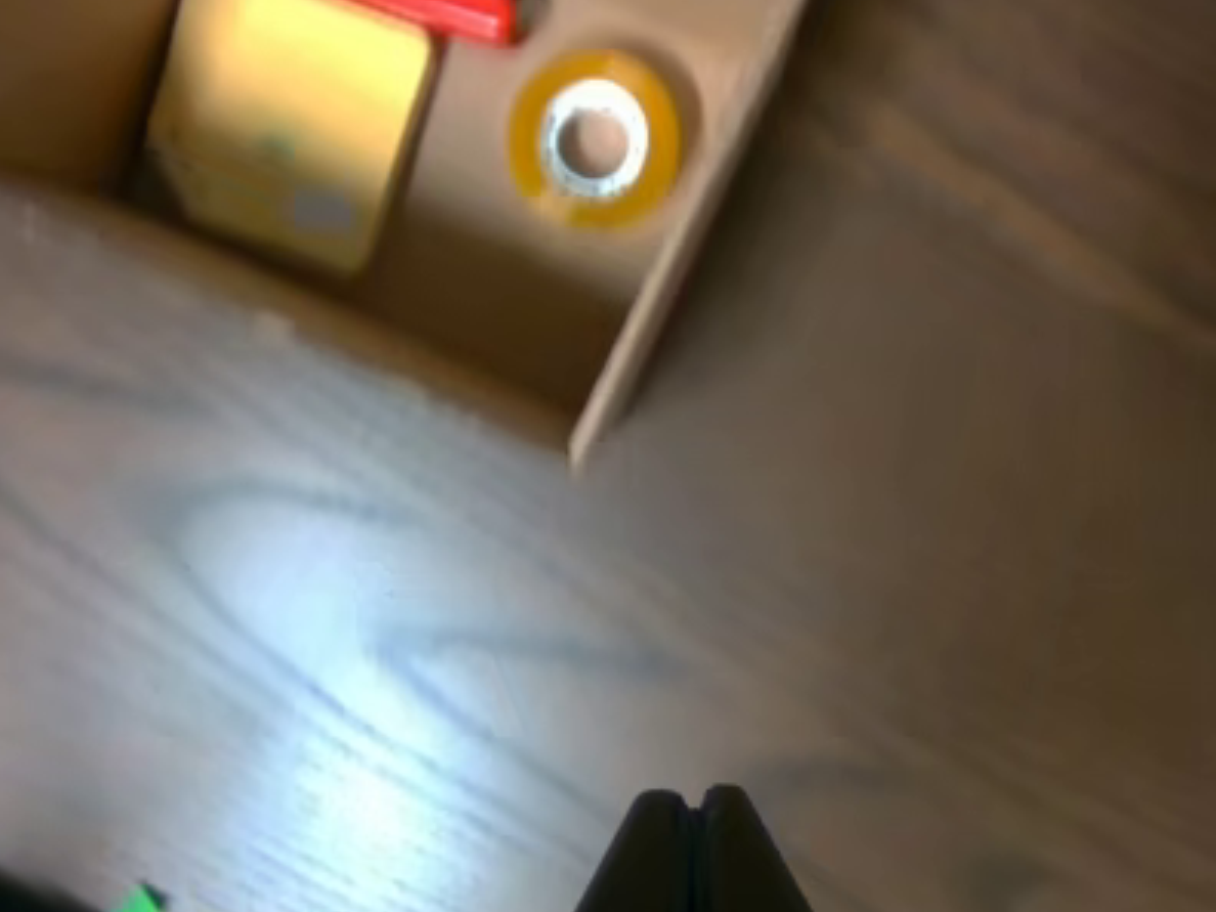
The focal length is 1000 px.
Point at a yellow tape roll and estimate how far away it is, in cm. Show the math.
Location: (603, 84)
Opposite edges: (594, 50), (594, 225)
Apparent span = 225 - 50 = 175 px
Physical span ~ 5.4 cm
Depth = focal length * physical span / apparent span = 1000 * 5.4 / 175 = 30.9 cm
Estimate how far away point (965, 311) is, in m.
0.340
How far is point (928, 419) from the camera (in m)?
0.346
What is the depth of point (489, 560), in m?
0.357
